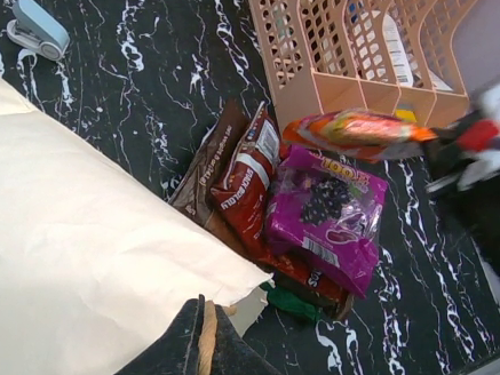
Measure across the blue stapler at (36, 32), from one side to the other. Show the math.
True span ≈ 4.6 cm
Edges: (29, 48), (47, 12)
Span in the image = √((47 − 29)² + (48 − 12)²) = 40 px
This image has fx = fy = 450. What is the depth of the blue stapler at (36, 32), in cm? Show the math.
Distance = focal length × true span ÷ span in the image = 450 × 4.6 ÷ 40 = 51.8 cm
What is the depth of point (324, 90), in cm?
61.9
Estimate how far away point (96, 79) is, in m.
0.54
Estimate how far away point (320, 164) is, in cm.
53.2
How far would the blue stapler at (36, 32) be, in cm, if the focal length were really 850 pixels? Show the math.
Distance = focal length × true span ÷ span in the image = 850 × 4.6 ÷ 40 = 97.7 cm
